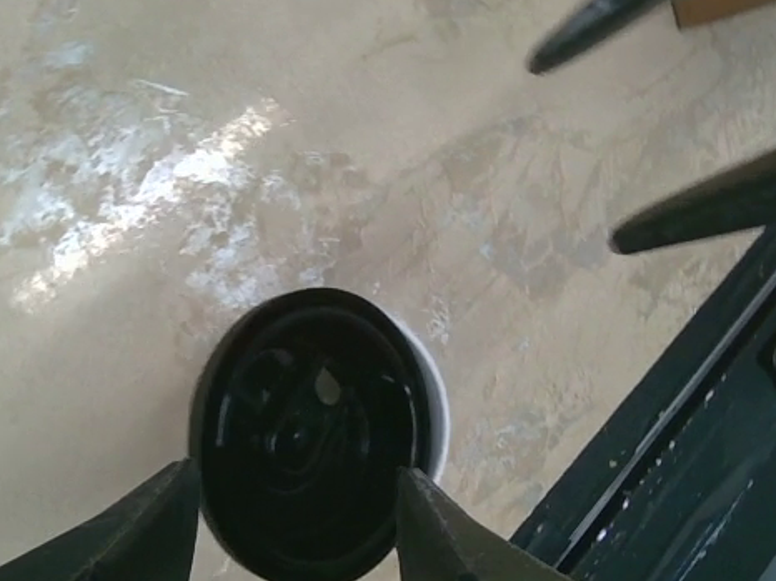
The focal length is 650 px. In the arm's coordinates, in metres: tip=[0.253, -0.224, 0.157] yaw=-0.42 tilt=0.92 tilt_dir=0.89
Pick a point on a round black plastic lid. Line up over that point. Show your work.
Round black plastic lid: at (310, 412)
Going straight down, the gripper lands at: (254, 456)
Error right in the picture ≈ 0.018 m
Error up in the picture ≈ 0.013 m
Picture right, in the arm's axes = (cos(yaw), sin(yaw)) = (cos(-0.42), sin(-0.42)) = (0.913, -0.408)
Picture up, in the arm's axes = (-sin(yaw), cos(yaw)) = (0.408, 0.913)
Move = error right · picture right + error up · picture up = 0.018 · (0.913, -0.408) + 0.013 · (0.408, 0.913) = (0.022, 0.005) m
New position = tip + move = (0.253, -0.224) + (0.022, 0.005) = (0.275, -0.219) m
Length of the move = √(0.022² + 0.005²) = 0.023 m
Lined up already (within 0.02 m)? 0.023 ≥ 0.02, so no
